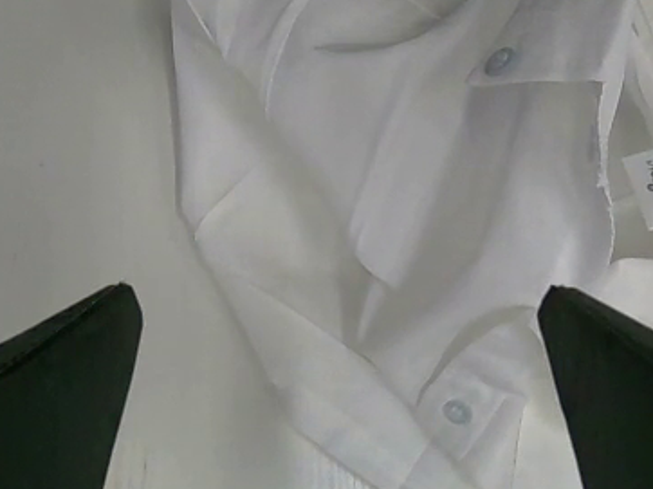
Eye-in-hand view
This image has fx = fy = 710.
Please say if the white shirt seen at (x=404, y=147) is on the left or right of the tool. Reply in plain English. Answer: Hmm, right.
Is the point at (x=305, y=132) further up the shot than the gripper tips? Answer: Yes.
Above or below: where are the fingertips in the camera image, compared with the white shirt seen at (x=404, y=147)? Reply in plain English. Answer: In the camera image, the fingertips are below the white shirt seen at (x=404, y=147).
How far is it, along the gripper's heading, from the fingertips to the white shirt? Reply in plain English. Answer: Estimated 12.6 cm.
